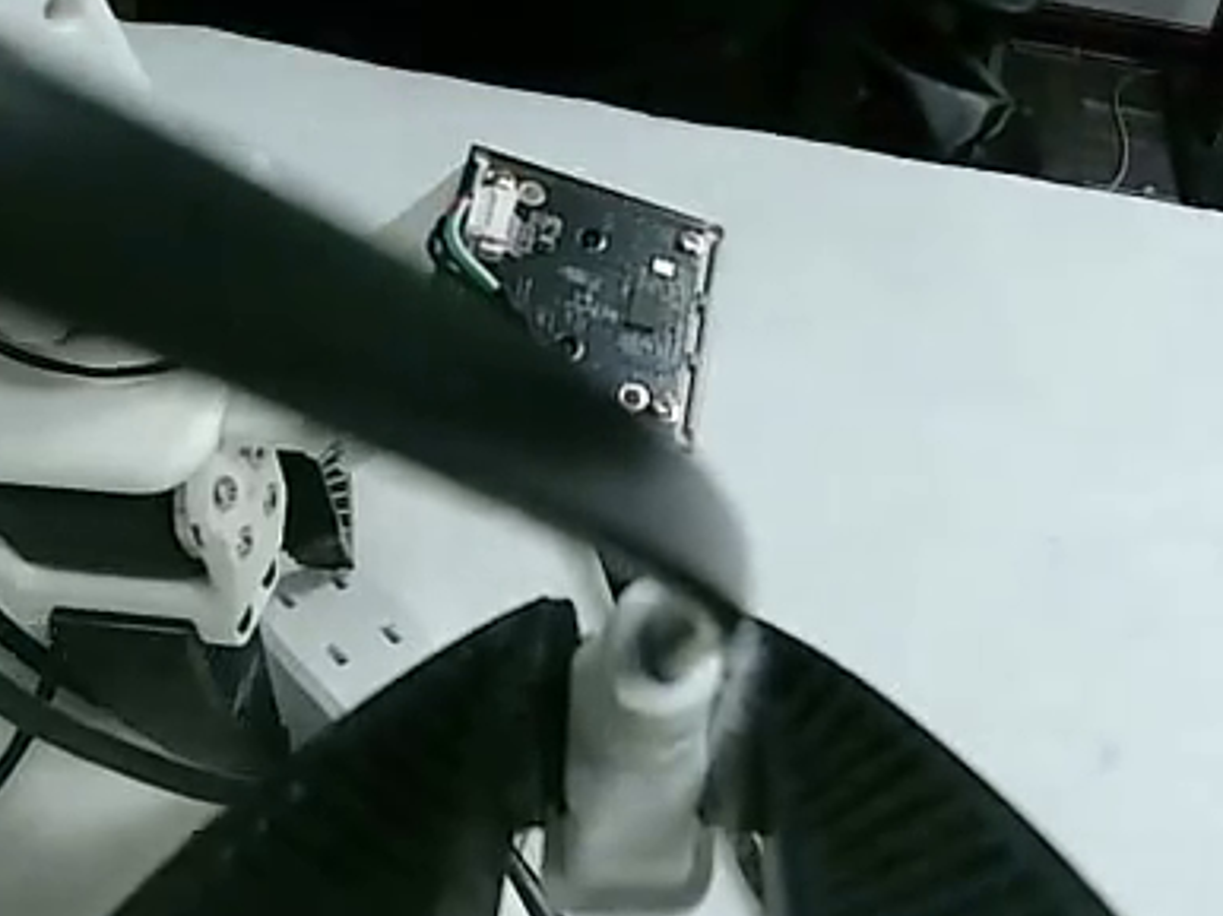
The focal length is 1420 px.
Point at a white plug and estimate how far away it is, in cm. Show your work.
Position in the image: (628, 759)
Edges: (567, 739), (708, 759)
Size in pixels = √((708 - 567)² + (759 - 739)²) = 142 px
Physical size ≈ 1.3 cm
Depth = focal length × physical size / size in pixels = 1420 × 1.3 / 142 = 13.0 cm
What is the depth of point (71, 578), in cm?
24.2
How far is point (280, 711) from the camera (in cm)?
28.8
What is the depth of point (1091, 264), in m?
0.46
